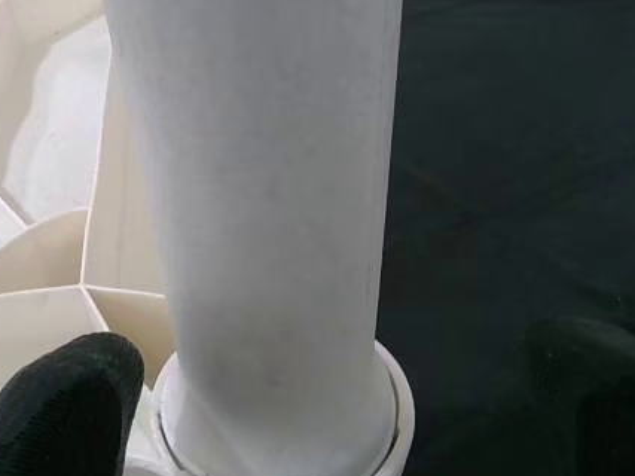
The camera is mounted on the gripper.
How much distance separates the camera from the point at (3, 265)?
Roughly 176 millimeters.
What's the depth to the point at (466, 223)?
Roughly 272 millimeters.
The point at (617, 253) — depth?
Roughly 254 millimeters.
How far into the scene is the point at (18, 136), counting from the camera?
Roughly 299 millimeters.
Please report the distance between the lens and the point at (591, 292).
Roughly 235 millimeters.
